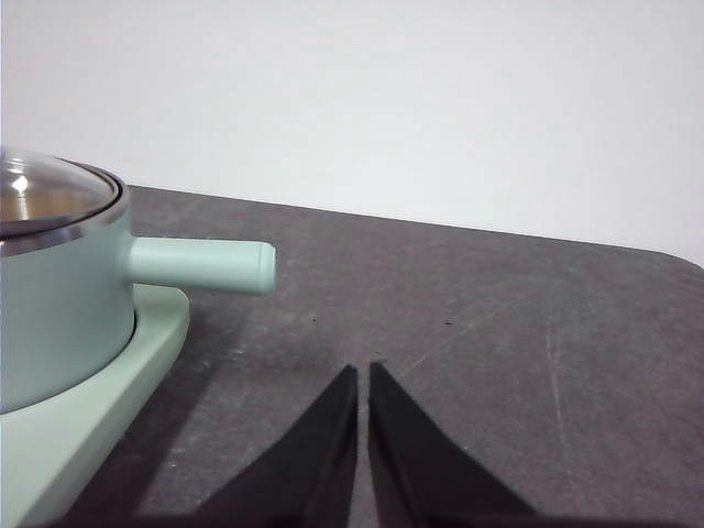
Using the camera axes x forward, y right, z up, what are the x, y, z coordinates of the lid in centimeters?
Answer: (31.3, -19.5, 3.9)
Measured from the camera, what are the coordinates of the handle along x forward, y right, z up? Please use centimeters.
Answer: (27.2, -8.5, -0.2)
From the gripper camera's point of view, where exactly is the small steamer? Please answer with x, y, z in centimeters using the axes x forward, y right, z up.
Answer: (23.7, -14.3, -2.1)
